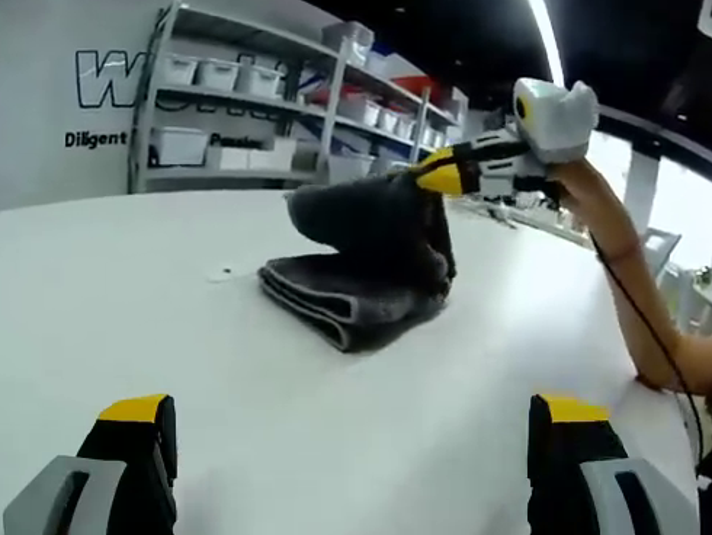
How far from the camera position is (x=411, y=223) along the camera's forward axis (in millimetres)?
309

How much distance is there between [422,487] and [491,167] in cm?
27.5

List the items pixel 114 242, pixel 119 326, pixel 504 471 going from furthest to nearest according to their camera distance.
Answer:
1. pixel 114 242
2. pixel 119 326
3. pixel 504 471

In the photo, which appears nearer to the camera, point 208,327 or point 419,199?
point 208,327

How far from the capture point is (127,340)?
7.82 inches

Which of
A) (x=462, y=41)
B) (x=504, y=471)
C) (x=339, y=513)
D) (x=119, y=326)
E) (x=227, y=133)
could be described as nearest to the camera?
(x=339, y=513)

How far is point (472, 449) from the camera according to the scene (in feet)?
0.564

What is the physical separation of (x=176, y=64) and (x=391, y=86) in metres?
2.225

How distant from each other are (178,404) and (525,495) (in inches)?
9.07

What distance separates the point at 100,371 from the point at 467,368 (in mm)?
309

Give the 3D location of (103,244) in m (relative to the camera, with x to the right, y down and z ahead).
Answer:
(-0.386, -0.034, 0.356)

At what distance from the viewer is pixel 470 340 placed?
31.5cm

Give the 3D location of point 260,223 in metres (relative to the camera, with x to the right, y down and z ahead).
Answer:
(-0.195, -0.091, 0.610)

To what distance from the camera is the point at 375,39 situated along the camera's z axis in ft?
10.865

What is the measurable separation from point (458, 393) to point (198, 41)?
9.320 ft

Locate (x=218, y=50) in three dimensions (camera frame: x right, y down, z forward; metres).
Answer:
(-1.163, -1.858, 1.959)

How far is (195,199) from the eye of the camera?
0.732 metres

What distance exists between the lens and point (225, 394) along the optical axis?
184mm

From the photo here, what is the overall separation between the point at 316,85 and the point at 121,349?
3.379 metres

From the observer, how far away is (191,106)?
6.662ft

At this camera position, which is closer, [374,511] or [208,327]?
[374,511]

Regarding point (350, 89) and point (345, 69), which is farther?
point (350, 89)

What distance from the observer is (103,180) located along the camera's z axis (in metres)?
1.685
